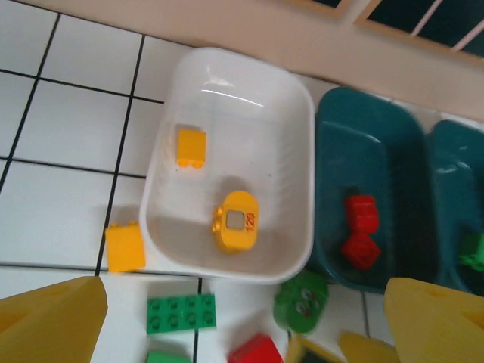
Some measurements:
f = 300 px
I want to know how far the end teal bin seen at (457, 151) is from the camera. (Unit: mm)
467 mm.
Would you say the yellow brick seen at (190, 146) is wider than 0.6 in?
Yes.
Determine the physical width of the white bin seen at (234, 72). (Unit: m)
0.162 m.
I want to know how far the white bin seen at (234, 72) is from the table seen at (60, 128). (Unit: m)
0.203 m.
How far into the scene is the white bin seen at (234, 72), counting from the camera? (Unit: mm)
356 mm.
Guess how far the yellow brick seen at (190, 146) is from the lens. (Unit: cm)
33.6 cm.
